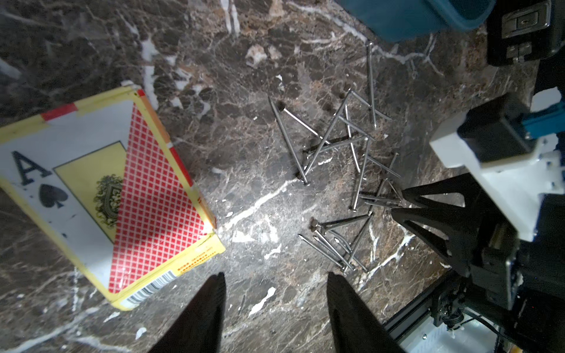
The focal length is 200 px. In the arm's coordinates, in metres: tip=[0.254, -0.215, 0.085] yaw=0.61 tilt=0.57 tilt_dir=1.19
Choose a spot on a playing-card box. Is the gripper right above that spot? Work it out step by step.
Playing-card box: at (95, 174)
Going straight down, the gripper lands at: (235, 226)
Gap right in the image ≈ -0.075 m
Gap up in the image ≈ 0.049 m
Image right, in the arm's axes = (cos(yaw), sin(yaw)) = (cos(0.61), sin(0.61)) = (0.820, 0.573)
Image up, in the arm's axes = (-sin(yaw), cos(yaw)) = (-0.573, 0.820)
Move = gap right × image right + gap up × image up = -0.075 × (0.820, 0.573) + 0.049 × (-0.573, 0.820) = (-0.090, -0.003) m
Target = tip + move = (0.254, -0.215) + (-0.090, -0.003) = (0.164, -0.218) m
Length of the move = √((-0.090)² + (-0.003)²) = 0.090 m
Lined up (within 0.02 m)? 0.090 ≥ 0.02, so no
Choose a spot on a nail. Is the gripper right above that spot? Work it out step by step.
Nail: at (275, 111)
Going straight down, the gripper lands at: (235, 226)
Gap right in the image ≈ 0.034 m
Gap up in the image ≈ 0.084 m
Image right, in the arm's axes = (cos(yaw), sin(yaw)) = (cos(0.61), sin(0.61)) = (0.820, 0.573)
Image up, in the arm's axes = (-sin(yaw), cos(yaw)) = (-0.573, 0.820)
Move = gap right × image right + gap up × image up = 0.034 × (0.820, 0.573) + 0.084 × (-0.573, 0.820) = (-0.020, 0.088) m
Target = tip + move = (0.254, -0.215) + (-0.020, 0.088) = (0.234, -0.127) m
Length of the move = √((-0.020)² + 0.088²) = 0.090 m
Lined up (within 0.02 m)? 0.090 ≥ 0.02, so no
